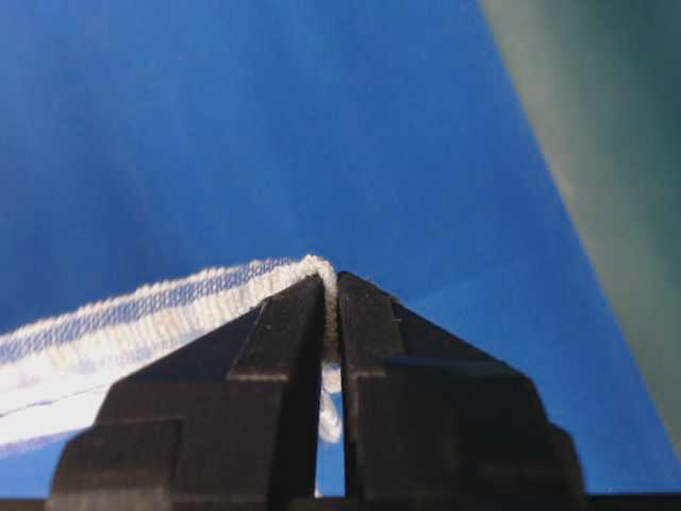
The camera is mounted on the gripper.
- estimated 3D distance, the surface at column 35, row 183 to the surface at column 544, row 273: 25.8 cm
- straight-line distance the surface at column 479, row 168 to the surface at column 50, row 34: 22.9 cm
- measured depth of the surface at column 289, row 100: 35.9 cm
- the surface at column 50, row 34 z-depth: 34.5 cm
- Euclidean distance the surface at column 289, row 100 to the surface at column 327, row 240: 7.7 cm
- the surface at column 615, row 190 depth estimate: 37.8 cm
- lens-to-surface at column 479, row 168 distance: 36.7 cm
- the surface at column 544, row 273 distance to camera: 36.0 cm
